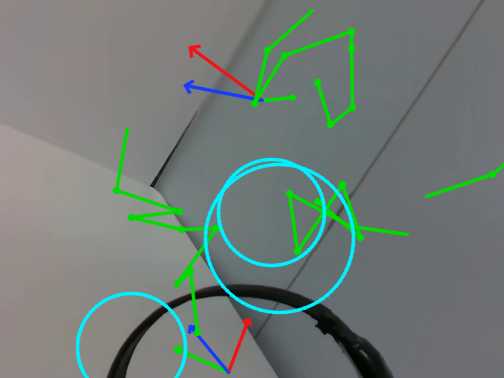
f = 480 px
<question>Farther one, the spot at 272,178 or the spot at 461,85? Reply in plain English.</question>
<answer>The spot at 272,178 lies farther out.</answer>
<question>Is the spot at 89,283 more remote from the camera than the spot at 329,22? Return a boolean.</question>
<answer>false</answer>
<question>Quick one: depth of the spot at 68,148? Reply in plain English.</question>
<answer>It's about 76.9 cm away.</answer>
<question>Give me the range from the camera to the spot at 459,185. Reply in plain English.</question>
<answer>Looks like 44.7 cm.</answer>
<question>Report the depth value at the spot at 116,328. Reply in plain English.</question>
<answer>It's 42.0 cm away.</answer>
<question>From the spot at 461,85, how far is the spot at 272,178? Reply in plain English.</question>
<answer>Looks like 26.1 cm.</answer>
